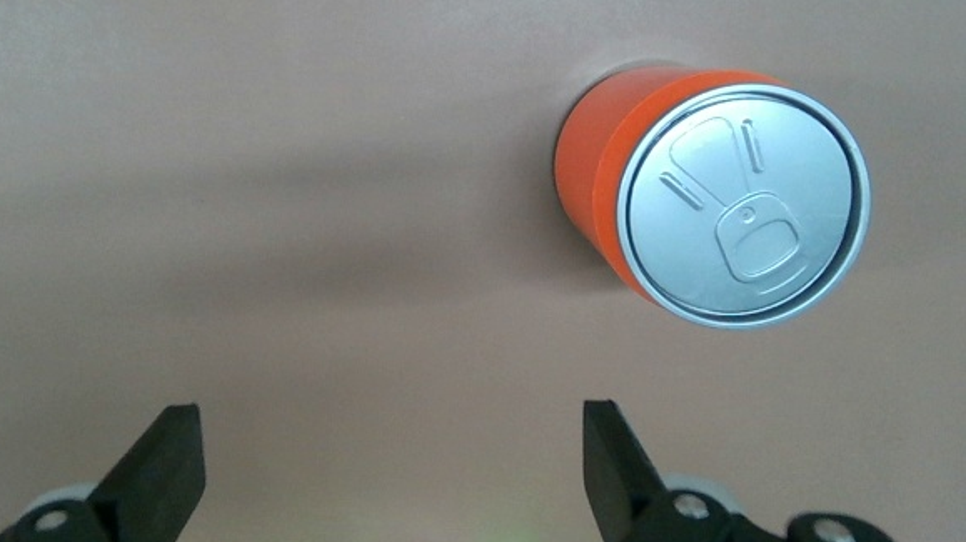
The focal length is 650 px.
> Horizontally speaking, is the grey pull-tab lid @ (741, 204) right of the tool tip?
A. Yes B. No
A. Yes
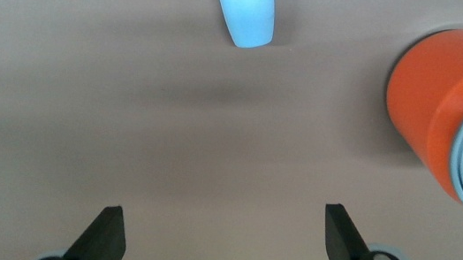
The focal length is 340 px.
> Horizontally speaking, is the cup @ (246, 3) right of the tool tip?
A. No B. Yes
B. Yes
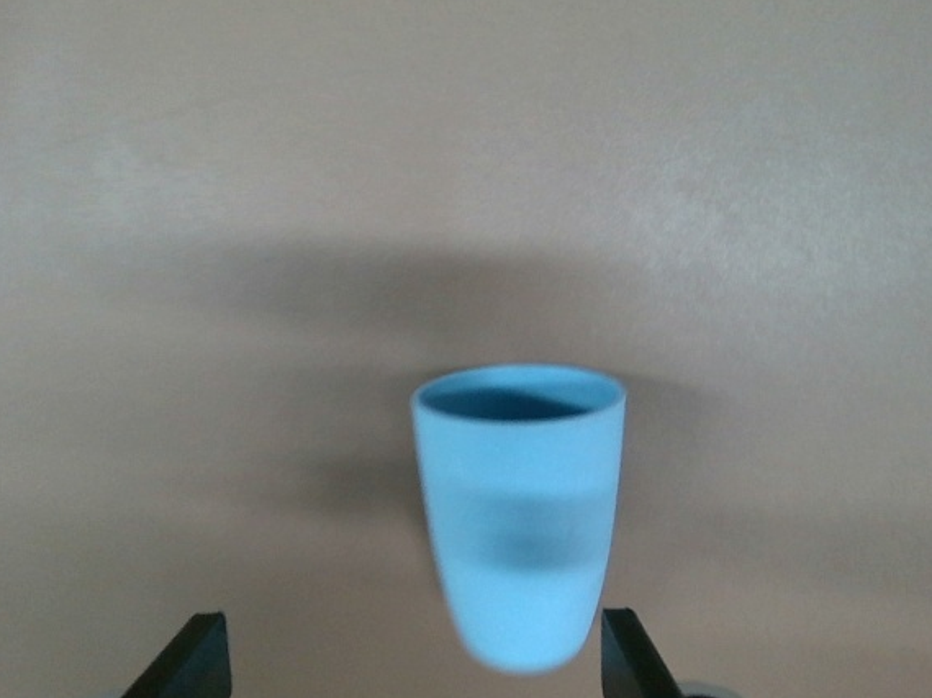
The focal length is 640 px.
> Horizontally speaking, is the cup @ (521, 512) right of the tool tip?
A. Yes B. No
A. Yes
